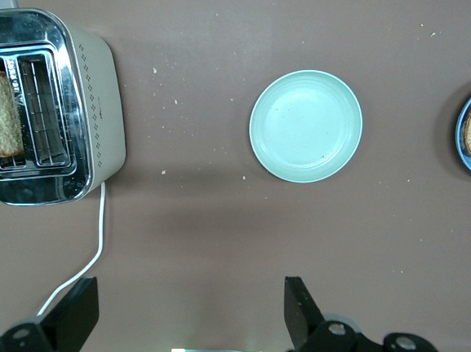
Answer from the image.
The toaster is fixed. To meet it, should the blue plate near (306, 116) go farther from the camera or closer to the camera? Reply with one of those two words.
Closer.
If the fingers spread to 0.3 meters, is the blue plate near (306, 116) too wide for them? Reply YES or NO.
NO.
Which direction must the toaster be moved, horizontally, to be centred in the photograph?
Right.
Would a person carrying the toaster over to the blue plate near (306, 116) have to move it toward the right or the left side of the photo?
Right.
